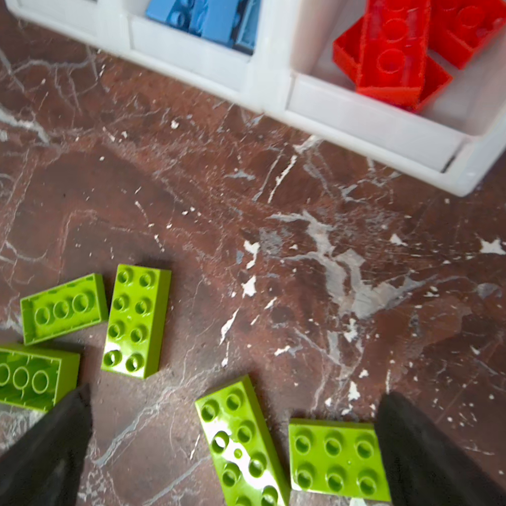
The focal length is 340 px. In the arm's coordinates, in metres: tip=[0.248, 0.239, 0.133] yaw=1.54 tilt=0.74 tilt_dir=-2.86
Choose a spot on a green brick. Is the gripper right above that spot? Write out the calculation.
Green brick: pixel (253, 481)
Spot straight below the gripper: (280, 345)
Gap right in the image ≈ -0.015 m
Gap up in the image ≈ -0.063 m
Image right, in the arm's axes = (cos(yaw), sin(yaw)) = (cos(1.54), sin(1.54)) = (0.031, 1.000)
Image up, in the arm's axes = (-sin(yaw), cos(yaw)) = (-1.000, 0.031)
Move = gap right * image right + gap up * image up = -0.015 * (0.031, 1.000) + (-0.063) * (-1.000, 0.031) = (0.063, -0.017) m
New position = tip + move = (0.248, 0.239) + (0.063, -0.017) = (0.311, 0.222) m
Distance to move = sqrt(0.063^2 + (-0.017)^2) = 0.065 m
Lined up (within 0.02 m)? 0.065 >= 0.02, so no
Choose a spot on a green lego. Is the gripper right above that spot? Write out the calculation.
Green lego: pixel (28, 378)
Spot straight below the gripper: (280, 345)
Gap right in the image ≈ -0.167 m
Gap up in the image ≈ -0.021 m
Image right, in the arm's axes = (cos(yaw), sin(yaw)) = (cos(1.54), sin(1.54)) = (0.031, 1.000)
Image up, in the arm's axes = (-sin(yaw), cos(yaw)) = (-1.000, 0.031)
Move = gap right * image right + gap up * image up = -0.167 * (0.031, 1.000) + (-0.021) * (-1.000, 0.031) = (0.016, -0.168) m
New position = tip + move = (0.248, 0.239) + (0.016, -0.168) = (0.264, 0.071) m
Distance to move = sqrt(0.016^2 + (-0.168)^2) = 0.169 m
Lined up (within 0.02 m)? 0.169 >= 0.02, so no
